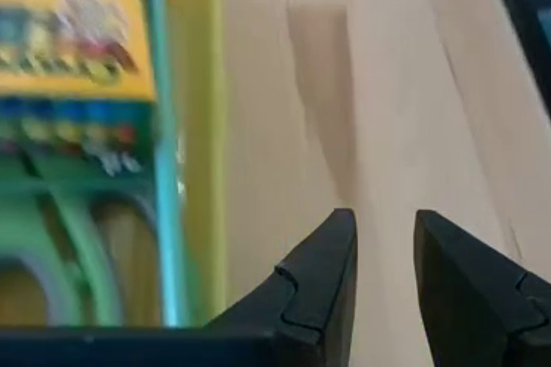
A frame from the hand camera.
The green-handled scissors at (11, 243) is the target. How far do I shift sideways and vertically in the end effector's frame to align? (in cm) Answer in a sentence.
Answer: The alignment correction needed for the green-handled scissors at (11, 243) in the gripper frame is 12.0 cm to the left and 2.6 cm down.
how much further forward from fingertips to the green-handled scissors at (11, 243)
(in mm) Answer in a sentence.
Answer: The remaining forward travel before the fingers are even with the green-handled scissors at (11, 243) is 39 mm.
